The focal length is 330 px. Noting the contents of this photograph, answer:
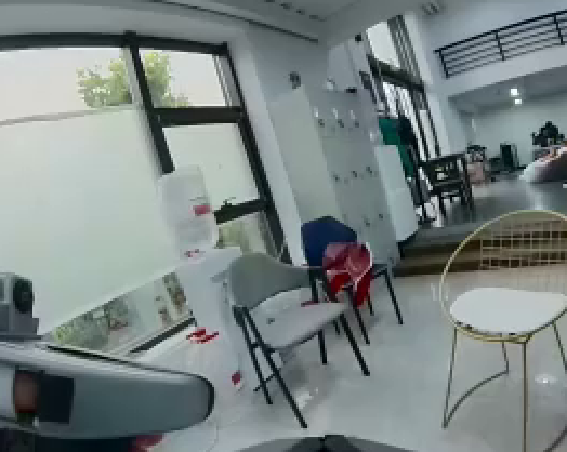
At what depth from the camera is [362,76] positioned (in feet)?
13.79

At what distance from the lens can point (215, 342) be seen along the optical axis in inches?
62.73

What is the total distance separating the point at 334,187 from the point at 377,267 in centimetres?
78.9

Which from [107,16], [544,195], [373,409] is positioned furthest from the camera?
[544,195]

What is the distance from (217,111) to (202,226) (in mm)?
1317

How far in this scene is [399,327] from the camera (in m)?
2.00

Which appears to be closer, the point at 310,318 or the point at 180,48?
the point at 310,318

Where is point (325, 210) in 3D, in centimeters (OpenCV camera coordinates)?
(33.7, -12.7, 265.0)

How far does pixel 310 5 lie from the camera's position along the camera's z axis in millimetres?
3117

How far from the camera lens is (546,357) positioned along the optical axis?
3.783ft

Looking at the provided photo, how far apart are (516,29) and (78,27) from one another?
5.71 m

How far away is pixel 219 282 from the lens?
5.789ft

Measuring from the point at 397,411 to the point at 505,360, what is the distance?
592 millimetres

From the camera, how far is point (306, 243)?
2.23 m

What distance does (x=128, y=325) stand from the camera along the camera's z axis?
214.7 cm

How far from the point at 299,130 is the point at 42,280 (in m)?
2.07

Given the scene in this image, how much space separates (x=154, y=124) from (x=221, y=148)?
1.994ft

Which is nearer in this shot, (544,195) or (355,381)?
(355,381)

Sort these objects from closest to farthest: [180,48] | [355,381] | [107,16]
[355,381], [107,16], [180,48]

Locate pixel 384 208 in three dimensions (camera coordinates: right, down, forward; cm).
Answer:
(97.1, -18.4, 311.2)

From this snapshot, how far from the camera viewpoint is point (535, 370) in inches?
43.62

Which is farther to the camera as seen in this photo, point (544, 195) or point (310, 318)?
point (544, 195)

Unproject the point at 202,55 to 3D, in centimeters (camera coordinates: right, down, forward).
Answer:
(-72.8, -151.3, 281.8)
